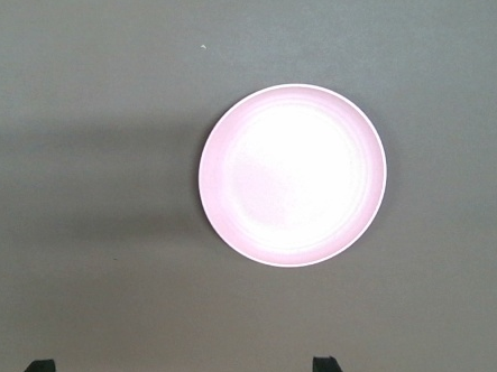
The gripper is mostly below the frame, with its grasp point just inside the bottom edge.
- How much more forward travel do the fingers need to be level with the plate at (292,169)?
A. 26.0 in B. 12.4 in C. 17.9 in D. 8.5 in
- B
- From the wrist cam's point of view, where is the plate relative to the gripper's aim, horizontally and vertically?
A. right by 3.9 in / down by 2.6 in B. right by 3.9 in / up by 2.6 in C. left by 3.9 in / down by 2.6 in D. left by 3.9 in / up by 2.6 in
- B
